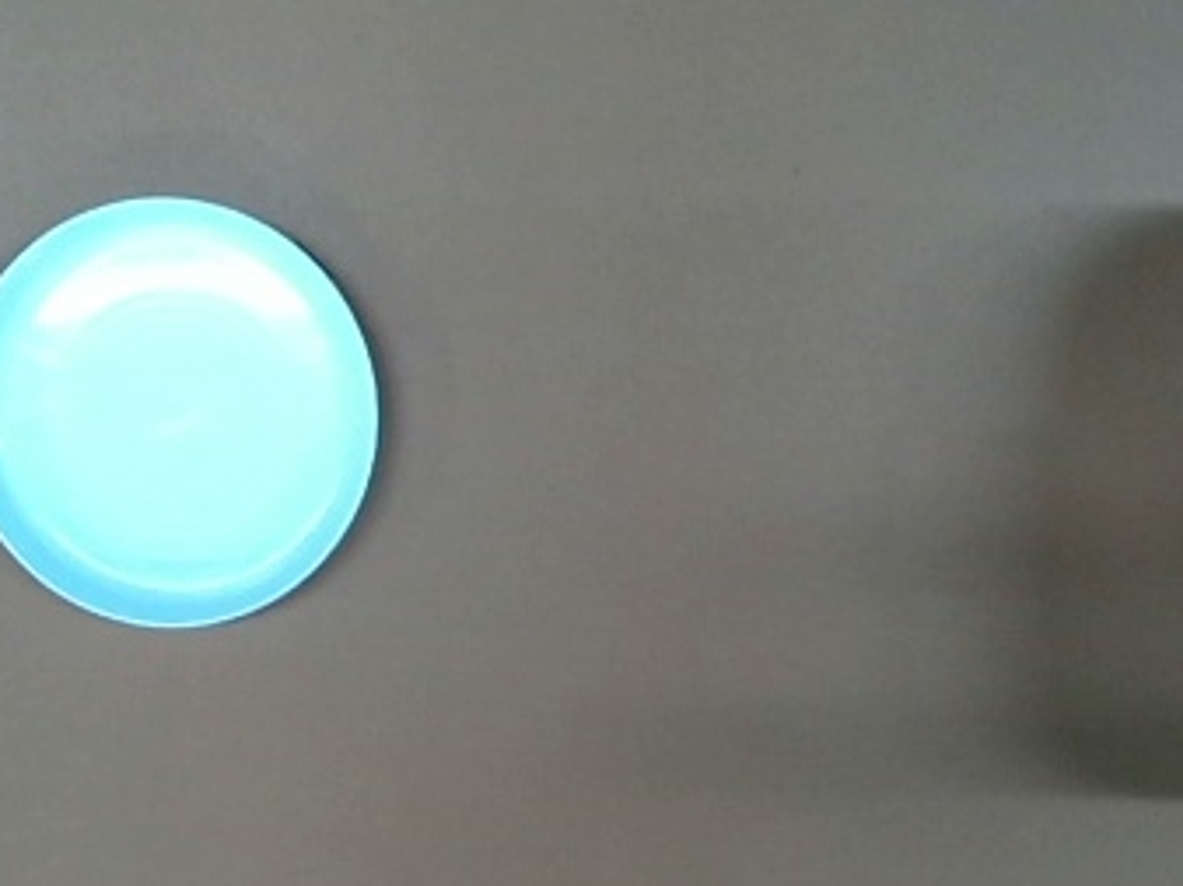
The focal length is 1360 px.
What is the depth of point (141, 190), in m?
0.59
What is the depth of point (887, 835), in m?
0.61
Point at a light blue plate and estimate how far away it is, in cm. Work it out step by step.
Position in the image: (166, 376)
Edge pixels: (168, 201), (168, 625)
Span in the image = 625 − 201 = 424 px
Physical span ≈ 18.3 cm
Distance = focal length × physical span ÷ span in the image = 1360 × 18.3 ÷ 424 = 58.7 cm
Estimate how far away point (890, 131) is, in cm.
56.9
